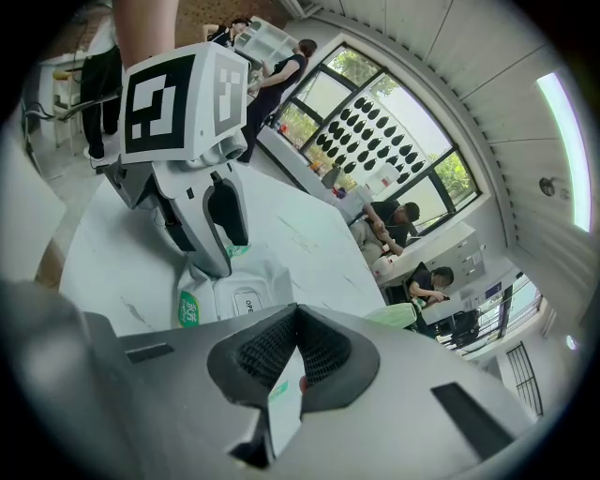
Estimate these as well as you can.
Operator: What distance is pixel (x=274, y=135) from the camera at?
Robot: 218cm
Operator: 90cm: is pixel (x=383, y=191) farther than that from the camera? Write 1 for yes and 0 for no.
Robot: 1
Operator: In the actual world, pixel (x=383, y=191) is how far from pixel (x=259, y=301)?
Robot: 260cm
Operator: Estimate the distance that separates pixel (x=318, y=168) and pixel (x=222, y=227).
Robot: 250cm
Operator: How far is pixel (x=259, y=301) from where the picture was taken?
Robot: 15cm
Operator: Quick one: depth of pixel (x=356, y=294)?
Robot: 36cm
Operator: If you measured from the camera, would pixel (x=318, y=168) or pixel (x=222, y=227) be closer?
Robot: Pixel (x=222, y=227)
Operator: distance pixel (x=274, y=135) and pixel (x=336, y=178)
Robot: 135cm
